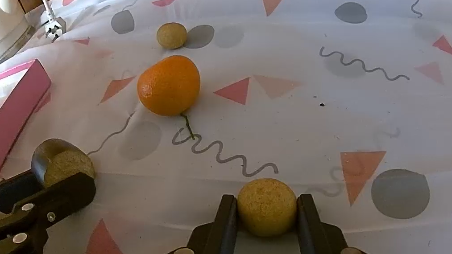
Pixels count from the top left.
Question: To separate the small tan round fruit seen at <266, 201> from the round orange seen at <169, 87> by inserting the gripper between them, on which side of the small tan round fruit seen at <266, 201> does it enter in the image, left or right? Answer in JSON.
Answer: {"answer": "left"}

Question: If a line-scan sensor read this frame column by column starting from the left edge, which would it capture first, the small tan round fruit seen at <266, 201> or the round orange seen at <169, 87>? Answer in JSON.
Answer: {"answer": "the round orange"}

